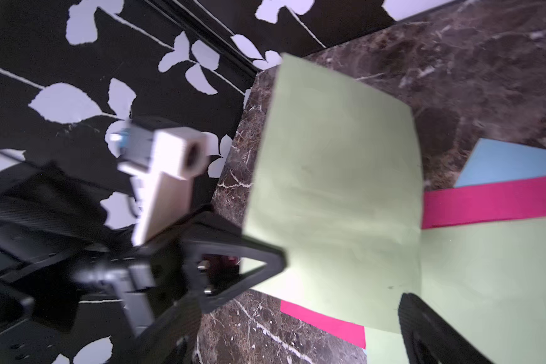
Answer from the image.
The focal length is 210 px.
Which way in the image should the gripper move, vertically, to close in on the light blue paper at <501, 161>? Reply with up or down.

up

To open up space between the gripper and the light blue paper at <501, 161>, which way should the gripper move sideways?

left

